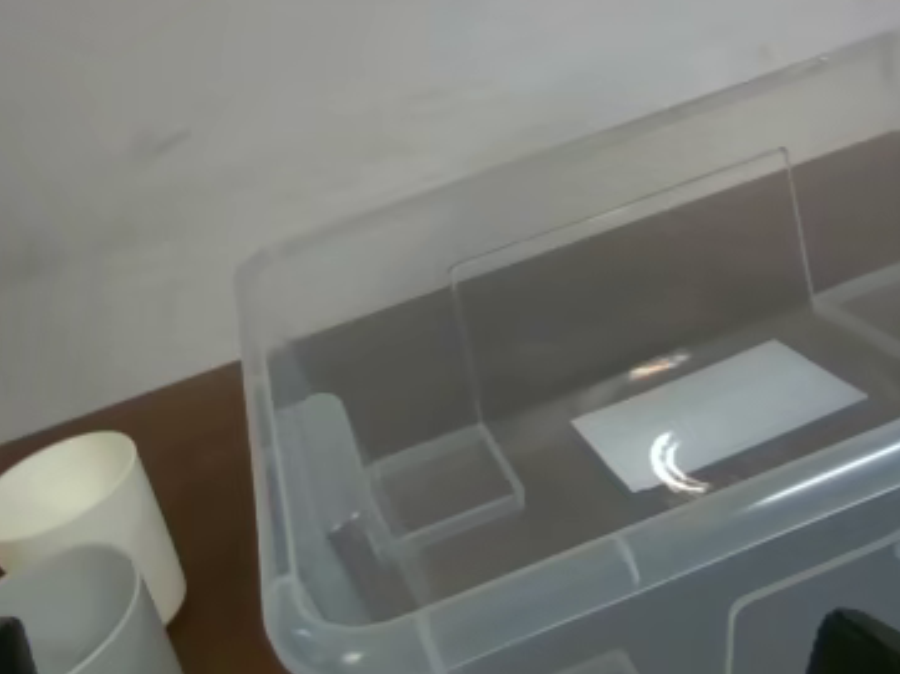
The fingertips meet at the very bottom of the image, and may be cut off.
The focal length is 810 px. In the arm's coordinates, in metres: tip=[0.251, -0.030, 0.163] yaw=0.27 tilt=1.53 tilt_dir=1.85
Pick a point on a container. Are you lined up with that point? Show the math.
Container: at (759, 369)
Spot straight below the gripper: below the picture
Error right in the picture ≈ 0.131 m
Error up in the picture ≈ 0.306 m
Picture right, in the arm's axes = (cos(yaw), sin(yaw)) = (cos(0.27), sin(0.27)) = (0.964, 0.267)
Picture up, in the arm's axes = (-sin(yaw), cos(yaw)) = (-0.267, 0.964)
Move = error right * picture right + error up * picture up = 0.131 * (0.964, 0.267) + 0.306 * (-0.267, 0.964) = (0.045, 0.330) m
Goal = tip + move = (0.251, -0.030) + (0.045, 0.330) = (0.296, 0.300) m
Distance to move = sqrt(0.045^2 + 0.330^2) = 0.333 m
Lined up (within 0.02 m)? 0.333 >= 0.02, so no
